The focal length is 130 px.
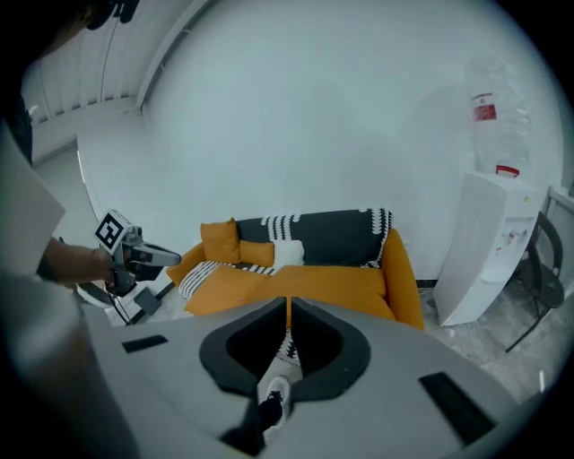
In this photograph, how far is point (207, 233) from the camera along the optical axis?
3.678 feet

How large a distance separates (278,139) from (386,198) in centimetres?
67.1

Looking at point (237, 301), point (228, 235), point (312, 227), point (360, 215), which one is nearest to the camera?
point (237, 301)

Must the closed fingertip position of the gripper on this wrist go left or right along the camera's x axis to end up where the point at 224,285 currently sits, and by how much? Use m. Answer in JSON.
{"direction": "left", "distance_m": 0.340}

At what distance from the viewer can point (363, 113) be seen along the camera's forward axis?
45.5cm

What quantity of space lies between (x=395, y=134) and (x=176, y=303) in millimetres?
2396

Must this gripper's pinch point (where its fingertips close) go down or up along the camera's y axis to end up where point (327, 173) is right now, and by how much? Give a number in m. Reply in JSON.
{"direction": "up", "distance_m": 0.357}

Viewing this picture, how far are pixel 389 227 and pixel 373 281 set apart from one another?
37.5cm

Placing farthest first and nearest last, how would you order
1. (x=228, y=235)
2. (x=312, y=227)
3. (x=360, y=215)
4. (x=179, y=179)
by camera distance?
1. (x=179, y=179)
2. (x=228, y=235)
3. (x=312, y=227)
4. (x=360, y=215)

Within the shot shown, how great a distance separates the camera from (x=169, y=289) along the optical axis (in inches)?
57.40

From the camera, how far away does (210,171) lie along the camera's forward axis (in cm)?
103.3

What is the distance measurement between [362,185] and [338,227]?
0.847 feet

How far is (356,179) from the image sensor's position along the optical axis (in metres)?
0.63

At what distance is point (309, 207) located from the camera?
81.9cm

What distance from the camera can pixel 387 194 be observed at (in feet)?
1.93

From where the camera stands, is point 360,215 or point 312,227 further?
point 312,227

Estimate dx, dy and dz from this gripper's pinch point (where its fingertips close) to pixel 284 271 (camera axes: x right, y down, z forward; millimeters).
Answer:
(-11, 151, 553)

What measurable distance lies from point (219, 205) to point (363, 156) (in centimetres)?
119.3

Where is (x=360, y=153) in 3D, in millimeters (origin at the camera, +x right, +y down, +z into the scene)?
(347, -371, 559)

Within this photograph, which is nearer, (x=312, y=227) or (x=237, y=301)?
(x=237, y=301)

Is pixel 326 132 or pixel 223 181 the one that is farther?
pixel 223 181

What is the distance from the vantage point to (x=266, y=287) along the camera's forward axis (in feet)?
1.79

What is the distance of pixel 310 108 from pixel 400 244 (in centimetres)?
78.7

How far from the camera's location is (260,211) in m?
1.00

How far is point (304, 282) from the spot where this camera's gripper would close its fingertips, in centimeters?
43.1

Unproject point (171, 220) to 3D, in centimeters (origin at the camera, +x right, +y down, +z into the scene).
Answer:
(-168.0, -13.5, 159.9)

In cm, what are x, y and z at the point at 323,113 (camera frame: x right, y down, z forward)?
(17.2, -57.4, 53.1)
